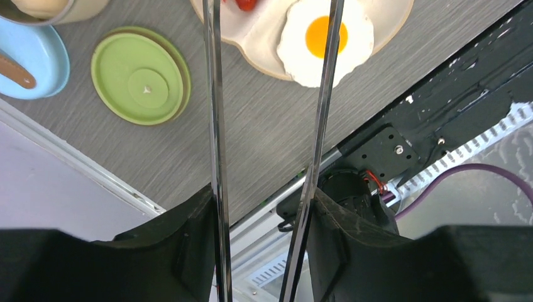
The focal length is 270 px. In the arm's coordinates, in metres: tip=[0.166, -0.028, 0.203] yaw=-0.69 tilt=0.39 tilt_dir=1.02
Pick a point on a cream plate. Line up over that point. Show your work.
Cream plate: at (250, 28)
Going straight down, the gripper lands at: (273, 91)
Error right in the image ~ -0.022 m
Error up in the image ~ 0.070 m
Image right, in the arm's axes = (cos(yaw), sin(yaw)) = (cos(-0.69), sin(-0.69)) = (0.771, -0.637)
Image up, in the arm's axes = (-sin(yaw), cos(yaw)) = (0.637, 0.771)
Move = error right * image right + error up * image up = -0.022 * (0.771, -0.637) + 0.070 * (0.637, 0.771) = (0.028, 0.068) m
New position = tip + move = (0.166, -0.028) + (0.028, 0.068) = (0.194, 0.040) m
Distance to move = sqrt(0.028**2 + 0.068**2) = 0.074 m
Lined up to begin with (within 0.02 m)? 0.074 >= 0.02, so no
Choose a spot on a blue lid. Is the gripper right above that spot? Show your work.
Blue lid: at (32, 46)
Going straight down, the gripper lands at: (273, 91)
Error right in the image ~ -0.256 m
Error up in the image ~ 0.051 m
Image right, in the arm's axes = (cos(yaw), sin(yaw)) = (cos(-0.69), sin(-0.69)) = (0.771, -0.637)
Image up, in the arm's axes = (-sin(yaw), cos(yaw)) = (0.637, 0.771)
Move = error right * image right + error up * image up = -0.256 * (0.771, -0.637) + 0.051 * (0.637, 0.771) = (-0.165, 0.202) m
New position = tip + move = (0.166, -0.028) + (-0.165, 0.202) = (0.001, 0.174) m
Distance to move = sqrt((-0.165)**2 + 0.202**2) = 0.261 m
Lined up (within 0.02 m)? 0.261 >= 0.02, so no
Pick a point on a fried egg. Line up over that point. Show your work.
Fried egg: at (304, 34)
Going straight down, the gripper lands at: (273, 91)
Error right in the image ~ 0.030 m
Error up in the image ~ 0.065 m
Image right, in the arm's axes = (cos(yaw), sin(yaw)) = (cos(-0.69), sin(-0.69)) = (0.771, -0.637)
Image up, in the arm's axes = (-sin(yaw), cos(yaw)) = (0.637, 0.771)
Move = error right * image right + error up * image up = 0.030 * (0.771, -0.637) + 0.065 * (0.637, 0.771) = (0.065, 0.031) m
New position = tip + move = (0.166, -0.028) + (0.065, 0.031) = (0.231, 0.003) m
Distance to move = sqrt(0.065**2 + 0.031**2) = 0.072 m
Lined up to begin with (within 0.02 m)? 0.072 >= 0.02, so no
